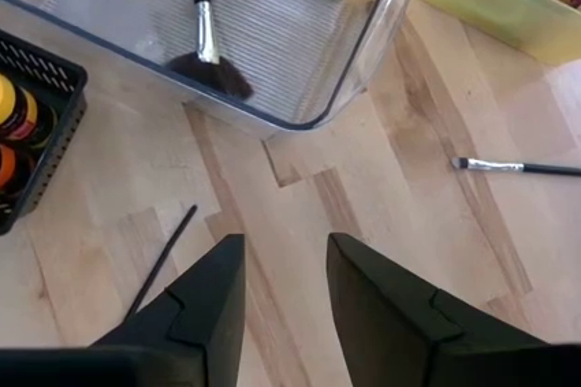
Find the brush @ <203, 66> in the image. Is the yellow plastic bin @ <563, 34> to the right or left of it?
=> right
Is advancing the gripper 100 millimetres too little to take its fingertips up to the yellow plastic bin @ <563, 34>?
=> yes
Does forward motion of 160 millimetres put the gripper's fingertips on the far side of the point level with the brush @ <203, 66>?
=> no
